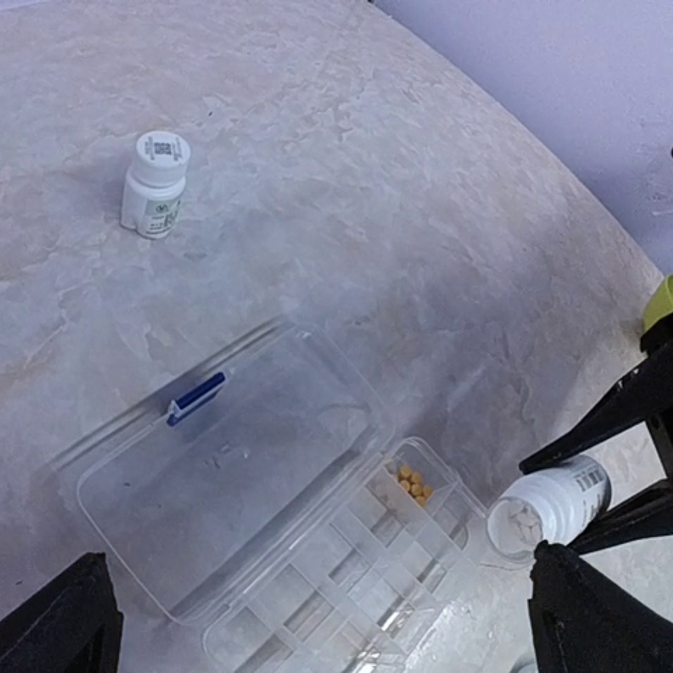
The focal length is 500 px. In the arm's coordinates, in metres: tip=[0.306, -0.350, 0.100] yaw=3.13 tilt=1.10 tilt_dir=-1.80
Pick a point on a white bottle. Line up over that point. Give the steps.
White bottle: pixel (154, 175)
Spot straight below the gripper: (228, 604)
Gap right in the image ≈ -0.057 m
Gap up in the image ≈ 0.162 m
Image right, in the arm's axes = (cos(yaw), sin(yaw)) = (cos(3.13), sin(3.13)) = (-1.000, 0.012)
Image up, in the arm's axes = (-sin(yaw), cos(yaw)) = (-0.012, -1.000)
Move = gap right × image right + gap up × image up = -0.057 × (-1.000, 0.012) + 0.162 × (-0.012, -1.000) = (0.055, -0.163) m
Goal = tip + move = (0.306, -0.350) + (0.055, -0.163) = (0.361, -0.513) m
Length of the move = √(0.055² + (-0.163)²) = 0.172 m
Lined up before moving (within 0.02 m)? 0.172 ≥ 0.02, so no
